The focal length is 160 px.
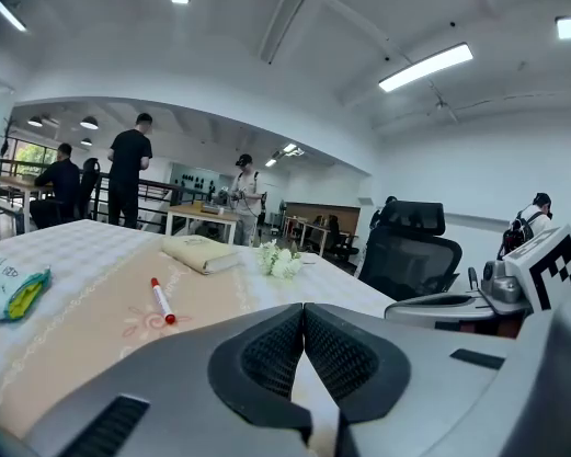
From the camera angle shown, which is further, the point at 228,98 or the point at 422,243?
the point at 228,98

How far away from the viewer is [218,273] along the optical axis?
45.3 cm

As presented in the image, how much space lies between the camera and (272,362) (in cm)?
7.1

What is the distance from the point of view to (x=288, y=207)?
5.919 m

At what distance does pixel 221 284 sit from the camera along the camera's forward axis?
15.73 inches

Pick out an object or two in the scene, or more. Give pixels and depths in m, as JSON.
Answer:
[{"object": "red pen", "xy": [162, 301], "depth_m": 0.255}]

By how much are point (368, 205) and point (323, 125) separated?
2002mm

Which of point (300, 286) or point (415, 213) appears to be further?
point (415, 213)

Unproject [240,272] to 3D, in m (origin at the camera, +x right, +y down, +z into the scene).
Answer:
(-0.139, 0.135, 0.496)

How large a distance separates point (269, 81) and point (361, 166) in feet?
8.006

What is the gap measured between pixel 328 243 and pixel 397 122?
126.31 inches

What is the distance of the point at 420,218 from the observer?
69.3 centimetres

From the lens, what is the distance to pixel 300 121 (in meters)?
2.615

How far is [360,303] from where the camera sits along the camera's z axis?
429 mm

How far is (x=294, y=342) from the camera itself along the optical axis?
0.301 feet

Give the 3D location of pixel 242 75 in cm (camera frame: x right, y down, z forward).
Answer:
(-76.1, -253.1, 212.2)

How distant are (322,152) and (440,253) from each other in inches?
109.66

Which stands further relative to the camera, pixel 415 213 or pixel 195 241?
pixel 415 213
